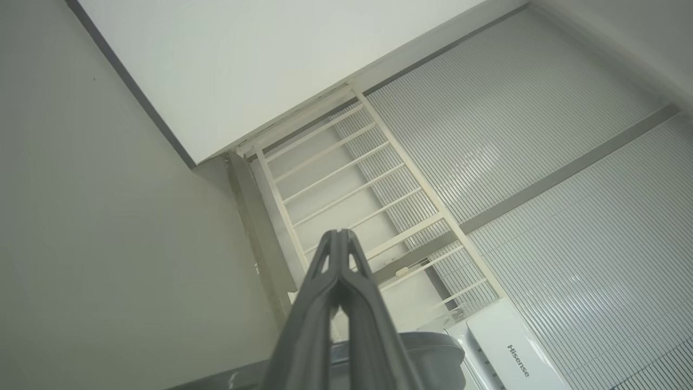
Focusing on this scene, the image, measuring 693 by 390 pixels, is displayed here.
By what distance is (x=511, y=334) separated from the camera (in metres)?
0.435

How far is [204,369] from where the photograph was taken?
778mm

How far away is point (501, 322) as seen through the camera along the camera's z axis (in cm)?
44.5
